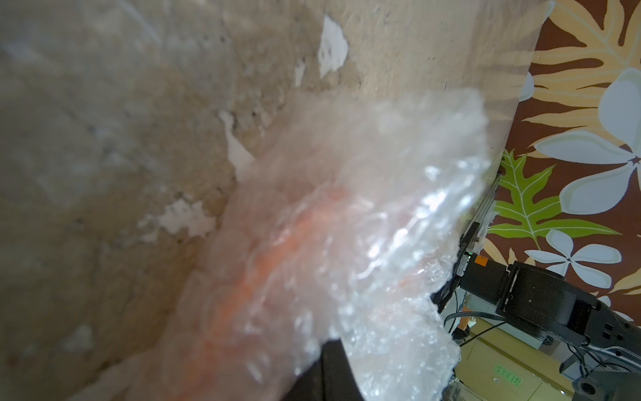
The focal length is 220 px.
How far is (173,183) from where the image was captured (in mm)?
51

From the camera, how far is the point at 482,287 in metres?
0.36

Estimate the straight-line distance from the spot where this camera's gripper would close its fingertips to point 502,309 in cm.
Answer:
37.8

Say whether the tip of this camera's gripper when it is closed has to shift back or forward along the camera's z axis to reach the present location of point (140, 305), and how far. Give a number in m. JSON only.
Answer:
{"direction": "back", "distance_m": 0.042}

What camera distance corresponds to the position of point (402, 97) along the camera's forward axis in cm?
11.0

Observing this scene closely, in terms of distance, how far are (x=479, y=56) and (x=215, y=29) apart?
210 millimetres

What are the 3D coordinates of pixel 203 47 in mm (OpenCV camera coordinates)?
(-25, -30, 48)

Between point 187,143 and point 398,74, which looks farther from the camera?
point 398,74

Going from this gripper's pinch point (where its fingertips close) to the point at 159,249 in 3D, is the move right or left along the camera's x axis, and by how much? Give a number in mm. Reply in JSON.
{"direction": "left", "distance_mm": 38}

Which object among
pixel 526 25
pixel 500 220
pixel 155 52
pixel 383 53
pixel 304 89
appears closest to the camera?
pixel 155 52

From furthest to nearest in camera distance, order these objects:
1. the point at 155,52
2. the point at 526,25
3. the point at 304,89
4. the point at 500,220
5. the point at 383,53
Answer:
the point at 500,220 → the point at 526,25 → the point at 383,53 → the point at 304,89 → the point at 155,52

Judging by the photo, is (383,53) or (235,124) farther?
(383,53)

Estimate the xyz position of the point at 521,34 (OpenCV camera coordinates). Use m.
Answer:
(0.247, -0.187, 0.273)

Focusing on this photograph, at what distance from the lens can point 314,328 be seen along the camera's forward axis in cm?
6.4

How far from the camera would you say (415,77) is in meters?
0.11

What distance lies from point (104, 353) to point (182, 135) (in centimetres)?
4.9

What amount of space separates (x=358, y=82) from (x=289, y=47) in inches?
1.28

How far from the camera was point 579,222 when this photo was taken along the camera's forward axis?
497mm

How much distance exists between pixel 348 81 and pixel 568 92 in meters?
0.62

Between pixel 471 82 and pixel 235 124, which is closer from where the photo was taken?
pixel 235 124

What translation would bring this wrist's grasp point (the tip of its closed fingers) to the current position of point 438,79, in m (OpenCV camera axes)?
(0.071, -0.116, 0.038)

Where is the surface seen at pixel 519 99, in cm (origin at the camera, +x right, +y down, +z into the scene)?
(44.0, -20.1, 49.1)

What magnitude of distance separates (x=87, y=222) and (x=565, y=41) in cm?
69.2

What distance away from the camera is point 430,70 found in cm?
12.3

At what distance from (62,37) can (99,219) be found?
0.03m

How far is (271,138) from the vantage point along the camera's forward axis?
6.3 cm

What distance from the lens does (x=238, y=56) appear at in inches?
2.09
